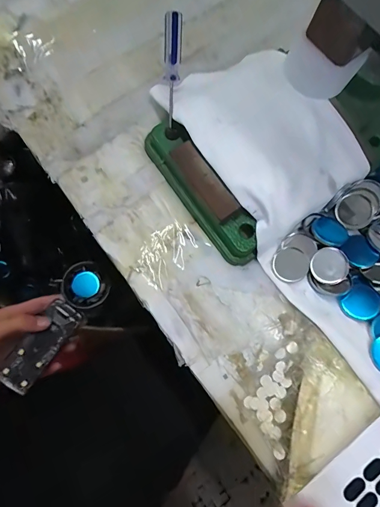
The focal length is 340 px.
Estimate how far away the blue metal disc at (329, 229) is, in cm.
30.4
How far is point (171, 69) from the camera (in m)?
0.283
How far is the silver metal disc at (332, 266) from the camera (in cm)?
29.2
